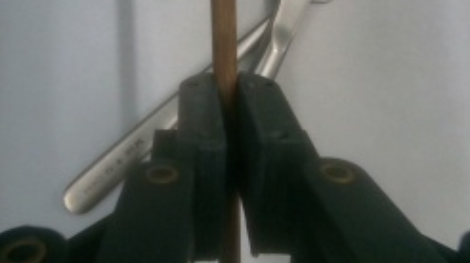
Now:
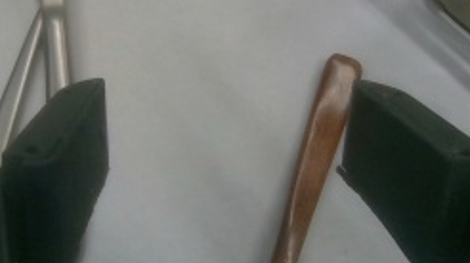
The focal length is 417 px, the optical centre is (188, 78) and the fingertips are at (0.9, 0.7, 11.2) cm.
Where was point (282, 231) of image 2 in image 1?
out of view
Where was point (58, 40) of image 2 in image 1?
[269, 65]
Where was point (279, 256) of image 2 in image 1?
out of view
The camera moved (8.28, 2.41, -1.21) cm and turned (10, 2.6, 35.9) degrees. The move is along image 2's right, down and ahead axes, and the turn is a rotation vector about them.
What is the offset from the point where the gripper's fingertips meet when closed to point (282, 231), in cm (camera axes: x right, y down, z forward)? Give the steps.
Same point in image 1: out of view, so can't triangulate
Depth by eye ≈ 15.7 cm
Right of the camera = (x − centre x) × depth / focal length = (282 − 188) × 15.7 / 417 = 3.5 cm
Down from the camera = (y − centre y) × depth / focal length = (231 − 78) × 15.7 / 417 = 5.8 cm
Offset = (right, down, depth) − fingertips = (3.5, 5.8, 15.7) − (0.9, 0.7, 11.2) = (2.6, 5.1, 4.5) cm
Between the fingers? no
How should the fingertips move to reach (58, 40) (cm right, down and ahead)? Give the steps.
Same point in image 1: (269, 65)
Lens distortion: small
Without the rotation = (269, 65) rotated by (-10, -2.6, -35.9) degrees = (250, 94)
Parallax in x = 250 − 58 = 192 px
Pixels from centre = 250 − 188 = 62 px
Depth = (focal length × move right − pixels from centre × move ahead) / parallax = (417 × 8.28 − 62 × (-1.21)) / 192 = (3452.76 − (-75.02)) / 192 = 3527.78 / 192 = 18.4 cm
Right of the camera = (x − centre x) × depth / focal length = (58 − 188) × 18.4 / 417 = -5.7 cm
Down from the camera = (y − centre y) × depth / focal length = (40 − 78) × 18.4 / 417 = -1.7 cm
Offset = (right, down, depth) − fingertips = (-5.7, -1.7, 18.4) − (0.9, 0.7, 11.2) = (-6.6, -2.4, 7.2) cm
Between the fingers? no
